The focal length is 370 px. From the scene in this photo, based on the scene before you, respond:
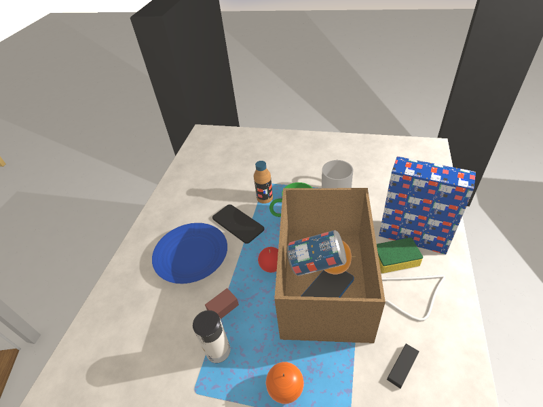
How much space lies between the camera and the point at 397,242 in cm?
92.0

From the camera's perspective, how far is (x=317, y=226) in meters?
0.974

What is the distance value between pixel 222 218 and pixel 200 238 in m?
0.086

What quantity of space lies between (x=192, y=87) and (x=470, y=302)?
1653 millimetres

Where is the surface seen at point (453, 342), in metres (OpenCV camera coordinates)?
(0.379, 0.290, 0.773)

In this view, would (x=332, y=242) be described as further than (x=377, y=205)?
No

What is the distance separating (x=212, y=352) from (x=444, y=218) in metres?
0.589

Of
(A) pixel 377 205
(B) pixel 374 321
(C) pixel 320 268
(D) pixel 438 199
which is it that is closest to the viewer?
(B) pixel 374 321

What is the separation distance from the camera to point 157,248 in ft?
3.243

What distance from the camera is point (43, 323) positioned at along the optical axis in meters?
1.862

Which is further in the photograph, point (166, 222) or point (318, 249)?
point (166, 222)

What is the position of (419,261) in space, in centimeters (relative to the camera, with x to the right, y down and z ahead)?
(35.8, 14.0, 89.3)

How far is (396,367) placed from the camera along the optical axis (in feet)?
2.402

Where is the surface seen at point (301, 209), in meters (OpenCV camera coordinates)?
(0.075, 0.016, 0.935)

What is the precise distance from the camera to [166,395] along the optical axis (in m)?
0.742

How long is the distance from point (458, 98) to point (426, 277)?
1.207 metres

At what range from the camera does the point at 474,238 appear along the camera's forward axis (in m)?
2.025

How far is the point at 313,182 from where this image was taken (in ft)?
3.781

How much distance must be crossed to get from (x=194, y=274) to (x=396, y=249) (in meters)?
0.506

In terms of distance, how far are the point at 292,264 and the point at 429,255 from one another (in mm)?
390

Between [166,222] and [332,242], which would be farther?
[166,222]

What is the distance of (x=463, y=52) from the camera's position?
161.7 cm

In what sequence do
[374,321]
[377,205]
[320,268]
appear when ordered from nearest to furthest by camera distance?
[374,321] < [320,268] < [377,205]
